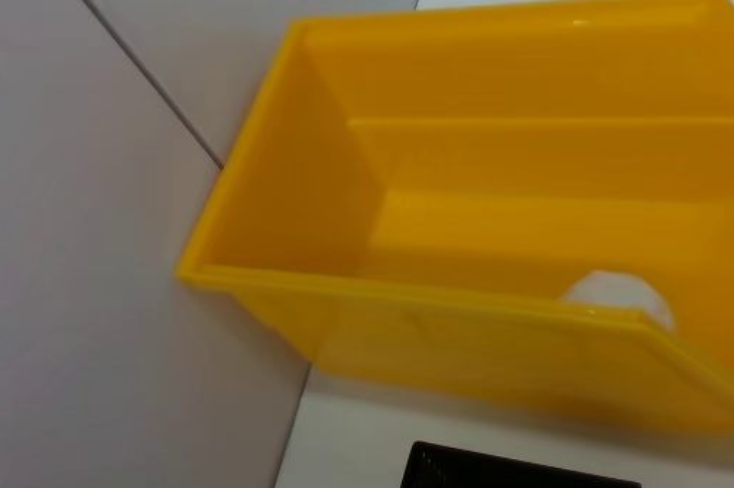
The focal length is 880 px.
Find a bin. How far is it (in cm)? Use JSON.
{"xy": [438, 168], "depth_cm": 45.2}
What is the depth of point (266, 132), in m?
0.381
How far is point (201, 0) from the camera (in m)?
0.363
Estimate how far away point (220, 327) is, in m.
0.381
